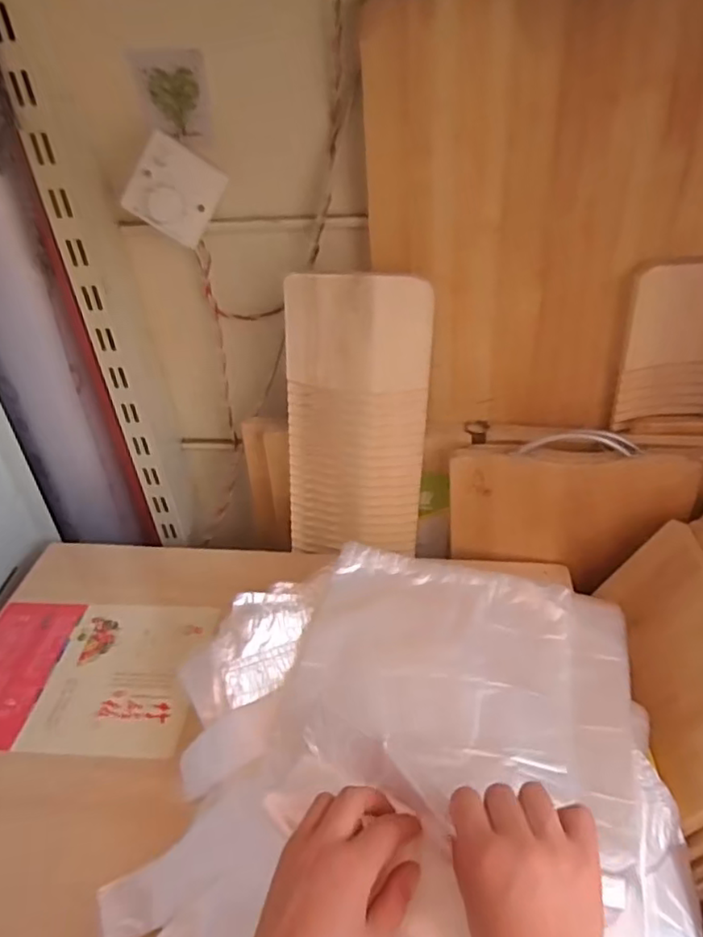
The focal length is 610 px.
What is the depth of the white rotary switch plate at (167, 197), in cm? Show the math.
Endpoints: (135, 167), (213, 214)
True size ≈ 9.4 cm
Size in pixels = √((213 − 135)² + (214 − 167)²) = 91 px
Depth = focal length × true size / size in pixels = 610 × 9.4 / 91 = 63.0 cm
